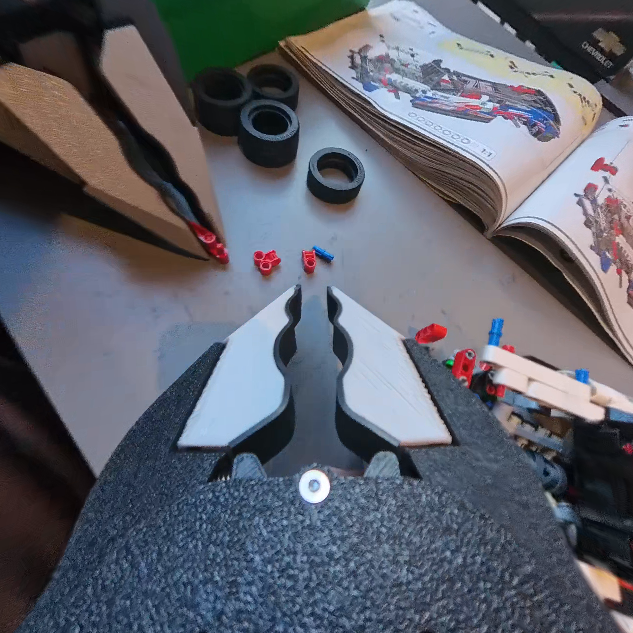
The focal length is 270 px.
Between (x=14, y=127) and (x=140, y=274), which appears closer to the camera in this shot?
(x=14, y=127)

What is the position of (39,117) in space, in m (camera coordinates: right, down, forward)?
(-0.110, -0.079, 0.106)

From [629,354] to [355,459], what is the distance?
0.722 ft

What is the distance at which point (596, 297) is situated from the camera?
19.6 cm

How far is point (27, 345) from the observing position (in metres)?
0.140

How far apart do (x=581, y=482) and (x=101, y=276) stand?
262 mm

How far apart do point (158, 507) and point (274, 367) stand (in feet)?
0.139

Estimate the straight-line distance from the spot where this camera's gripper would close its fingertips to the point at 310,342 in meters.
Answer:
0.033

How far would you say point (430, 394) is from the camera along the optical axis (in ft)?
0.249

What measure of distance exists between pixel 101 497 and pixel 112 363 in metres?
0.113

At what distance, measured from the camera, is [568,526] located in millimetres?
119

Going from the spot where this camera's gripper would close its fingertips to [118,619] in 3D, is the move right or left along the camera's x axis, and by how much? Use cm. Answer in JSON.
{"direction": "left", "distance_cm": 2.7}

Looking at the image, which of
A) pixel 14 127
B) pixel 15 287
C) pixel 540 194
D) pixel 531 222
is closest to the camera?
pixel 14 127

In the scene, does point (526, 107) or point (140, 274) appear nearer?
point (140, 274)

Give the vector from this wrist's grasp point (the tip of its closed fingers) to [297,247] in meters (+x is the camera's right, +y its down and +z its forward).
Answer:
(-0.013, -0.034, 0.033)

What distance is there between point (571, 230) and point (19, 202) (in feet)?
1.182

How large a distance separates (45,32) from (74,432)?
0.570 ft

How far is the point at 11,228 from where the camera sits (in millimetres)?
158

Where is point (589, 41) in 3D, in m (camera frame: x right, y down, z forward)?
(0.338, -0.340, 0.329)

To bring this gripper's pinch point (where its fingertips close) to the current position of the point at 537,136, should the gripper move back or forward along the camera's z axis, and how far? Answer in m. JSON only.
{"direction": "forward", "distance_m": 0.058}

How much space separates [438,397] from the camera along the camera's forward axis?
75 millimetres

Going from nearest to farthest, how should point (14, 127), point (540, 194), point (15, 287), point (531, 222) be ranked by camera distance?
point (14, 127)
point (15, 287)
point (531, 222)
point (540, 194)

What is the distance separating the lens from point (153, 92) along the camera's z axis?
0.126 meters

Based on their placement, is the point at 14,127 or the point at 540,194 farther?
the point at 540,194

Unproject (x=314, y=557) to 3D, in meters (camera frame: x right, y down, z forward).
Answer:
(0.000, 0.039, 0.043)

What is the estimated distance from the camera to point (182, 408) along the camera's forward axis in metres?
0.071

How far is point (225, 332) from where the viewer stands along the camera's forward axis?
0.159 m
